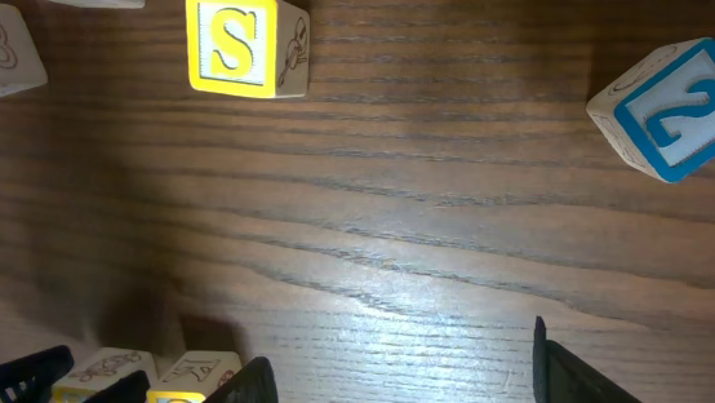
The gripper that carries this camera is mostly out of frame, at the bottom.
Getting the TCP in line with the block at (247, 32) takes 4.5 cm to the left and 7.3 cm up.
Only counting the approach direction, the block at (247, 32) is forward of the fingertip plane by 6.8 cm.
